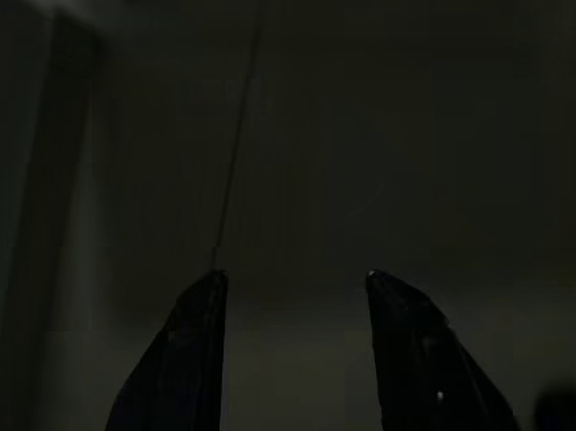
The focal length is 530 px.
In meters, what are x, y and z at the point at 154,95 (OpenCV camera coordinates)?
(-0.196, -0.177, 0.778)

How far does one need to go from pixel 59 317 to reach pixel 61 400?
0.132m

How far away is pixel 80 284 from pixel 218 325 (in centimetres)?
79.1

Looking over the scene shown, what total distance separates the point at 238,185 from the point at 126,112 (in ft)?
0.706

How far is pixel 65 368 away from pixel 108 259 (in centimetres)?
19.5

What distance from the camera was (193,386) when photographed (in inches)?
2.94

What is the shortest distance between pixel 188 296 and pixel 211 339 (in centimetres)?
1.3

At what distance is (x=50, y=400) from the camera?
2.706 feet

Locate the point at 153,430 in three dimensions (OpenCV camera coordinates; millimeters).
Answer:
(-18, 29, 69)

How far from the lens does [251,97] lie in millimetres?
731

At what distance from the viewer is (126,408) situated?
73 millimetres

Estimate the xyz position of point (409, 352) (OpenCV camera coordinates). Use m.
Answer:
(0.019, 0.022, 0.084)

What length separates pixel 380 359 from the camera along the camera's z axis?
0.323 feet

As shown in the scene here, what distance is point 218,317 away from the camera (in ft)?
0.288

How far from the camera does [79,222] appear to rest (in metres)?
0.810

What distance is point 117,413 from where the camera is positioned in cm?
7.3

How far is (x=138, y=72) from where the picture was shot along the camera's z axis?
78.8 centimetres
